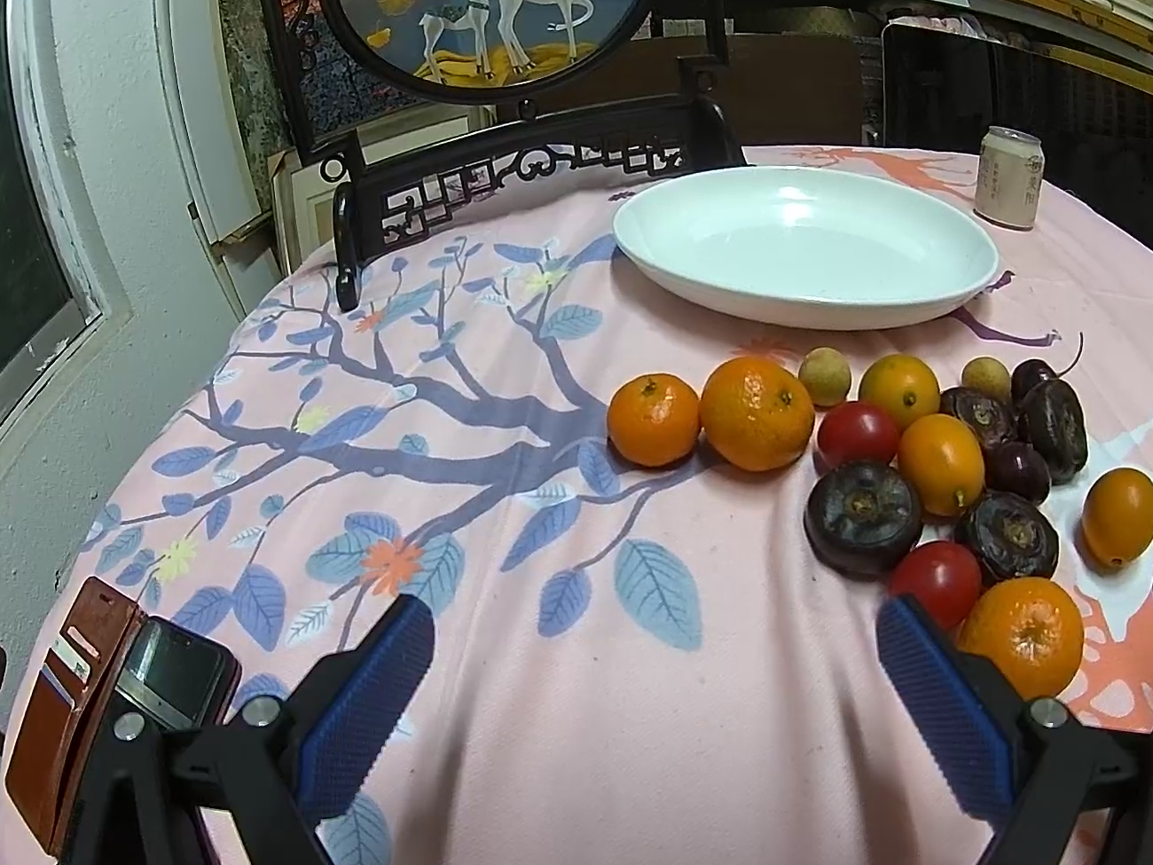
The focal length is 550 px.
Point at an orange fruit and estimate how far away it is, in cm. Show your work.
Location: (758, 412)
Edges: (712, 373), (800, 454)
Size in the image = sqrt((800 - 712)^2 + (454 - 373)^2) = 120 px
Actual size: about 4.5 cm
Distance = focal length * actual size / size in the image = 550 * 4.5 / 120 = 20.6 cm
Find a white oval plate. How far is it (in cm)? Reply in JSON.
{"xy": [818, 248], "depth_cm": 35.5}
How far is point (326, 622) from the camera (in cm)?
17.2
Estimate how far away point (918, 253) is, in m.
0.341
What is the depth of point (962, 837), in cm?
10.1
